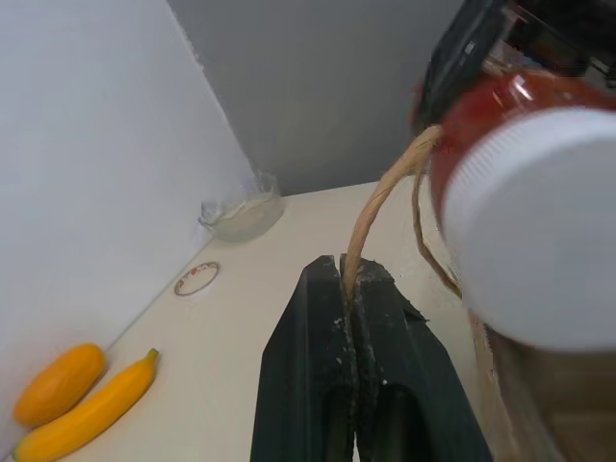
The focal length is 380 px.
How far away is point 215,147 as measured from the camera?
0.810 meters

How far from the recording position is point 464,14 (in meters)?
0.118

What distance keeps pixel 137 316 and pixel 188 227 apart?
7.44 inches

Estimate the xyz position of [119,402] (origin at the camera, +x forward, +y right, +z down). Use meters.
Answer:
(0.440, -0.218, 0.199)

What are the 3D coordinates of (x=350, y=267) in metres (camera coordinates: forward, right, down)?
(0.080, 0.009, 0.007)

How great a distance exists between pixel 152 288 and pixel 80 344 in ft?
0.495

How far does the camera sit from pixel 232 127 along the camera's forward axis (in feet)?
2.751

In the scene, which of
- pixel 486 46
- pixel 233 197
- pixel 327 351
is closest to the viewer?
pixel 327 351

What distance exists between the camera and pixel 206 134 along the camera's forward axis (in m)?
0.796

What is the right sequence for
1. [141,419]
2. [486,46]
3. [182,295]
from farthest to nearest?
[182,295] > [141,419] > [486,46]

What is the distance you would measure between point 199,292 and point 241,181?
32.4cm

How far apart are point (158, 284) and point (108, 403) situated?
26.3 centimetres

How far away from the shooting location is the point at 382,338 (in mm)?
64

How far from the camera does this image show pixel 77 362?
50.6cm

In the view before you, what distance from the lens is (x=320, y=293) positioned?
7.3 cm

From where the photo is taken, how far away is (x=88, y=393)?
0.509 meters

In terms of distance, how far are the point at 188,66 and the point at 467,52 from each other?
2.523ft

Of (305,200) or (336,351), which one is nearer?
(336,351)

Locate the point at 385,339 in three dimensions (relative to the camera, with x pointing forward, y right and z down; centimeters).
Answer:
(6.4, 1.3, 1.8)

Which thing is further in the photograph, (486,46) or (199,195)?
(199,195)

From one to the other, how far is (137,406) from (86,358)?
0.122 meters

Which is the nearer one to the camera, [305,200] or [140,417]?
[140,417]

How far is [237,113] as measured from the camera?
2.674 feet
